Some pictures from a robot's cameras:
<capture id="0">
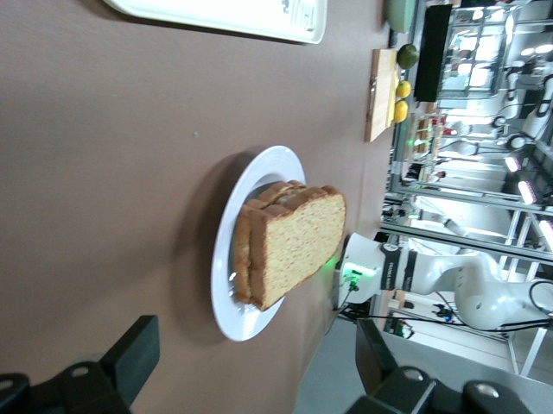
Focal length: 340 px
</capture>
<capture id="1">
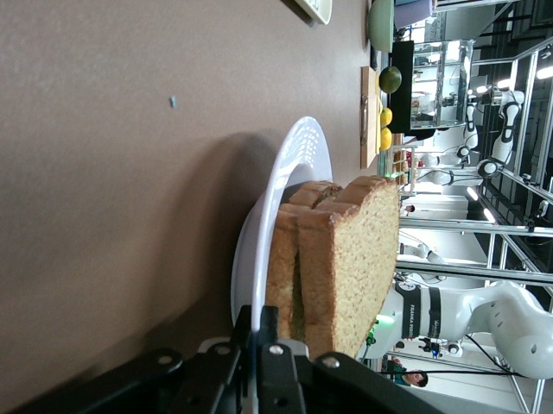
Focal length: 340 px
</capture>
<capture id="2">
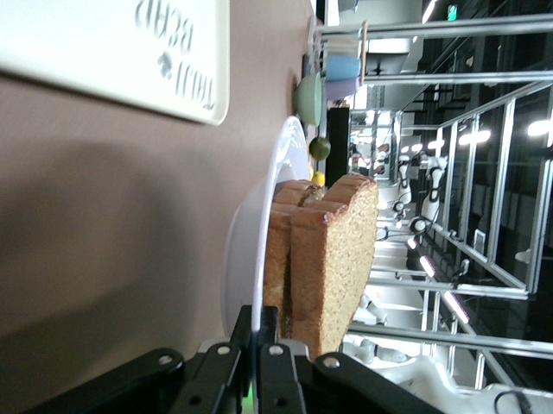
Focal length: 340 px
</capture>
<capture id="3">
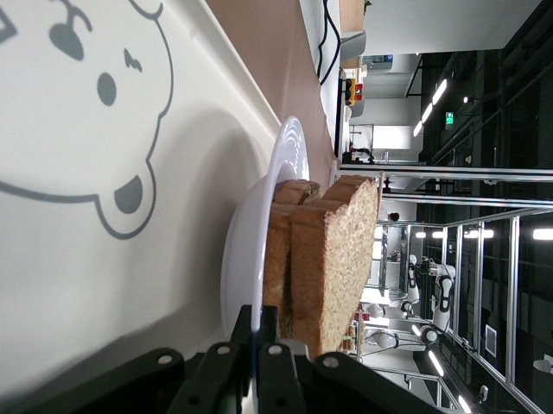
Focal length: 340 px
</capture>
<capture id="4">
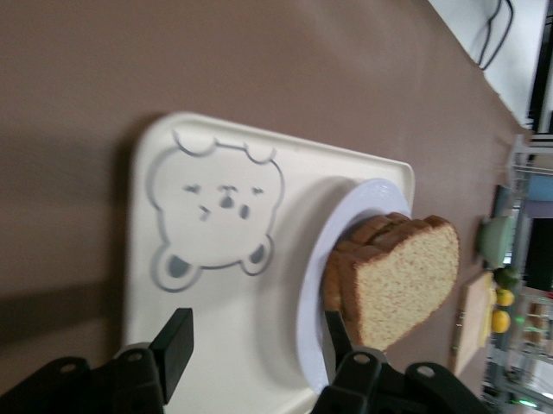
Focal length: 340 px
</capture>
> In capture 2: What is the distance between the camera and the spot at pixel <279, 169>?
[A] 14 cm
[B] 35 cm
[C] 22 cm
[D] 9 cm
C
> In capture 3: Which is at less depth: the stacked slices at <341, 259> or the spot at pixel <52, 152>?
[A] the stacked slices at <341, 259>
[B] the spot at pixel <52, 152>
B
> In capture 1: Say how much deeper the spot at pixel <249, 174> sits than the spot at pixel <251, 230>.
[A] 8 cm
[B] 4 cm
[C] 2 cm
B
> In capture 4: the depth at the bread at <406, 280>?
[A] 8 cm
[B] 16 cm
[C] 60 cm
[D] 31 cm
D
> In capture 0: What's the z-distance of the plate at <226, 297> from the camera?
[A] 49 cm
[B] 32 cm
B
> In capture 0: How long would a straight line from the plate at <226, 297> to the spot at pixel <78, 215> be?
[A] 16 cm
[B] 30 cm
A
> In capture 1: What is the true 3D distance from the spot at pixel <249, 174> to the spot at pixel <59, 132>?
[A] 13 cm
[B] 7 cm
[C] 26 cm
A
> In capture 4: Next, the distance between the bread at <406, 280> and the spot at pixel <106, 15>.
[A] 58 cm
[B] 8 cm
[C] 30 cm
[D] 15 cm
C
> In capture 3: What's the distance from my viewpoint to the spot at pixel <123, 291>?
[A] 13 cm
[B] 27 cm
A
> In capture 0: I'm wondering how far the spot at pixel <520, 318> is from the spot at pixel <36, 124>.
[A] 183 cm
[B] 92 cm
B
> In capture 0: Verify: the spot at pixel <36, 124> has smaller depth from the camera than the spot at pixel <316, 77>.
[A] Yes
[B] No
A
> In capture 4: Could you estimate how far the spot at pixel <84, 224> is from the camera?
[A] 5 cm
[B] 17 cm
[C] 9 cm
B
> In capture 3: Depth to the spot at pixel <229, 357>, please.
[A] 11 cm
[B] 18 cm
A
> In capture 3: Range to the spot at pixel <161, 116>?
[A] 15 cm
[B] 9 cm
A
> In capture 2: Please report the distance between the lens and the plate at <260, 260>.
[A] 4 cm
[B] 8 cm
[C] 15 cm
C
